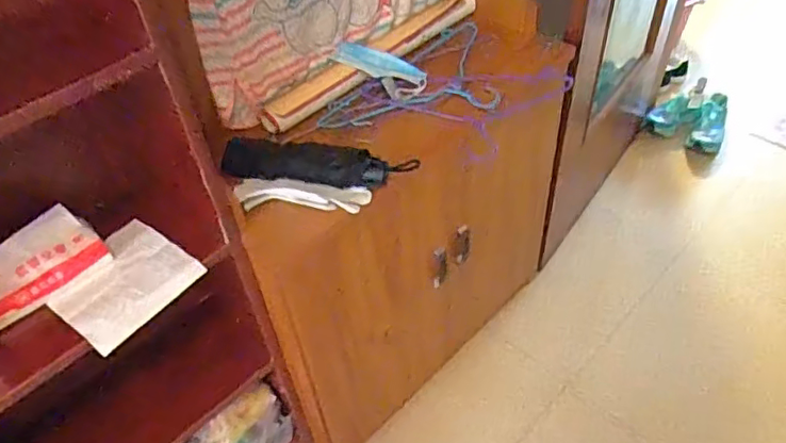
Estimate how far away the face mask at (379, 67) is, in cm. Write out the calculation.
Endpoints: (337, 45), (421, 92)
Real span ≈ 17.7 cm
Apparent span = sqrt((421 - 337)^2 + (92 - 45)^2) = 96 px
Focal length ≈ 620 px
Depth = focal length * real span / apparent span = 620 * 17.7 / 96 = 114.3 cm
